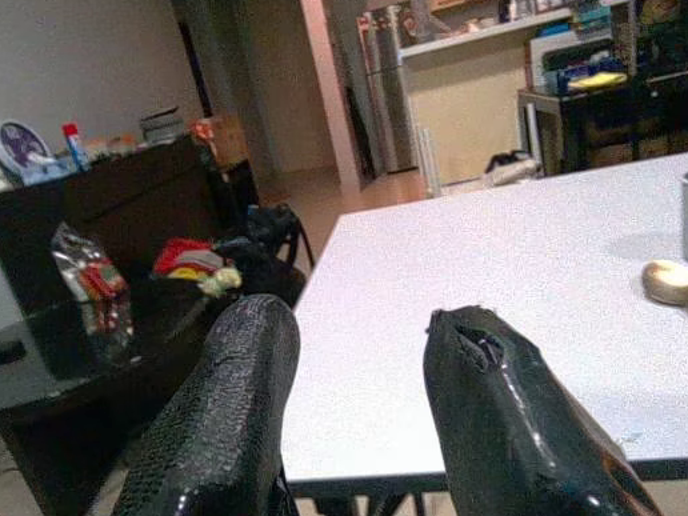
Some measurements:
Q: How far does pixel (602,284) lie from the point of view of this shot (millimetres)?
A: 506
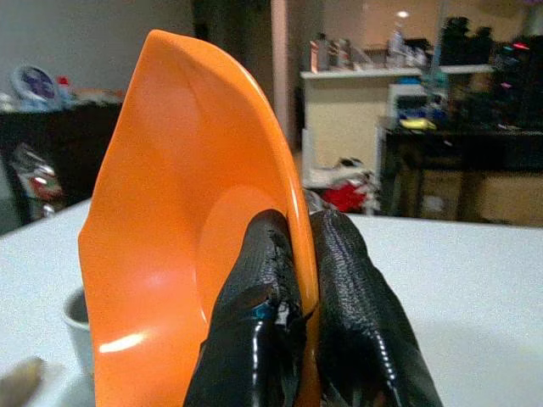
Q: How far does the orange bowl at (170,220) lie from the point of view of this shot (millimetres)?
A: 185
